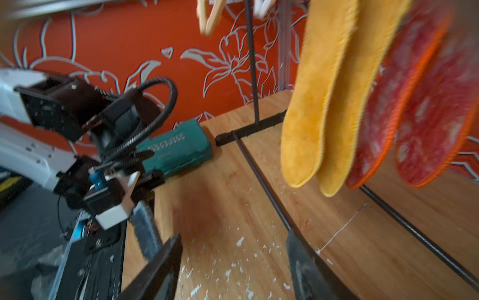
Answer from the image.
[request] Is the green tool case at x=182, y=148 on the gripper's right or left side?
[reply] From what I can see, left.
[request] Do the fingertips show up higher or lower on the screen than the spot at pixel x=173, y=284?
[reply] In the image, the fingertips appear higher than the spot at pixel x=173, y=284.
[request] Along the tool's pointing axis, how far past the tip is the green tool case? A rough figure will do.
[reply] 38 cm ahead.
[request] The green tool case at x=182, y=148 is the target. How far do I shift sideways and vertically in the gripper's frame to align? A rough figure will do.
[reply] It's 16 cm left and 14 cm down in the gripper's frame.
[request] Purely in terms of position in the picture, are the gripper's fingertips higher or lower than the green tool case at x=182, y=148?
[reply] The gripper's fingertips are lower in the picture.
